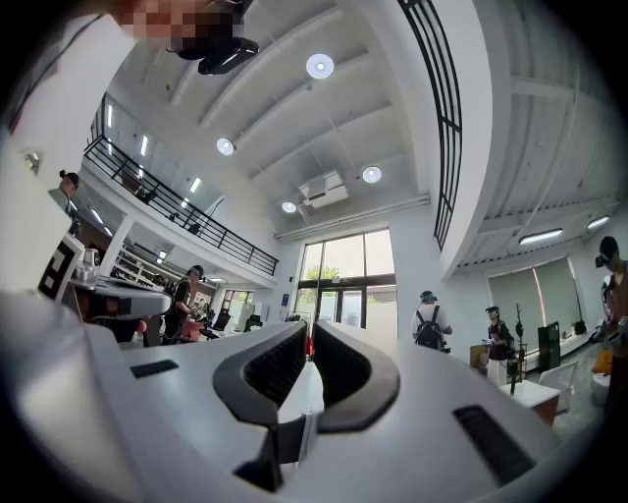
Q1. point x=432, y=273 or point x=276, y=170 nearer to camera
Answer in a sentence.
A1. It's point x=432, y=273.

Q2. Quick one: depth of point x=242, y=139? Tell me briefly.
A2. Looks like 3.90 m.

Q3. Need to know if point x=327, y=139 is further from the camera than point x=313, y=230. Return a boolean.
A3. false

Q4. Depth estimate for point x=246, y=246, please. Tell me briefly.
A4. About 5.49 m.

